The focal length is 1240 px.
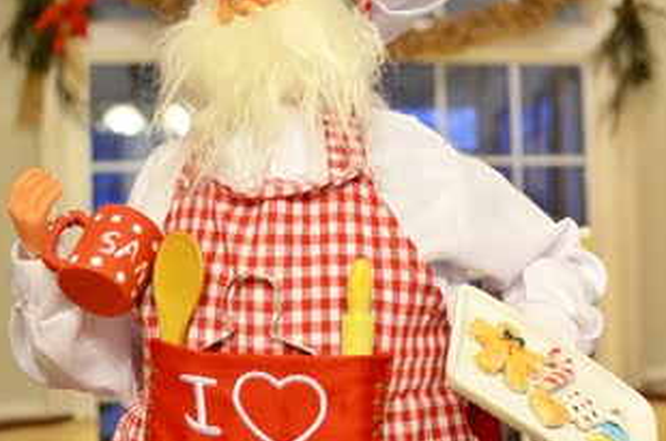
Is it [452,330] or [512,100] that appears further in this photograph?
[512,100]

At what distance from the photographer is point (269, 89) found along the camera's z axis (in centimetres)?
129

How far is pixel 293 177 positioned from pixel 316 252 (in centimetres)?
10

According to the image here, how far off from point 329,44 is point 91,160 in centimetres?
282

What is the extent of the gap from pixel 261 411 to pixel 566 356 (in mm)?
294

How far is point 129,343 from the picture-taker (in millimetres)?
1413

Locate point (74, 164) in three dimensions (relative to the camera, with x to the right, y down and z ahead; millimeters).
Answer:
(-788, -171, 3894)

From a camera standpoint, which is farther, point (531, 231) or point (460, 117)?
point (460, 117)

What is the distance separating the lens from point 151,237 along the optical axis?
1.27m

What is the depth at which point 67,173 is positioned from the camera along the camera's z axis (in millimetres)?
3881

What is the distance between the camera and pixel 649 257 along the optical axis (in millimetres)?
4103

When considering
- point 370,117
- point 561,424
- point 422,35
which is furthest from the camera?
point 422,35

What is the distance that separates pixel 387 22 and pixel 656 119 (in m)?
2.86

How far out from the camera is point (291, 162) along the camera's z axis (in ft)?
4.19

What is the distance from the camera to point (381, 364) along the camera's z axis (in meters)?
1.17

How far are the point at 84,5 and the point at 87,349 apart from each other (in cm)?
258

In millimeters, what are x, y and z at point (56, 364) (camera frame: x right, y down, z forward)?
(-296, 155, 1369)

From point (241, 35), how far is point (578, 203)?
3023 millimetres

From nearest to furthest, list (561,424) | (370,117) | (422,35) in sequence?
(561,424), (370,117), (422,35)

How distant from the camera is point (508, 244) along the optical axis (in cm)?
130

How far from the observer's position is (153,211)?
1389mm

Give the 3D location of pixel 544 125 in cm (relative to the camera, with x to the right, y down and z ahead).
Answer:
(72, -32, 419)

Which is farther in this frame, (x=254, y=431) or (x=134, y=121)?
(x=134, y=121)
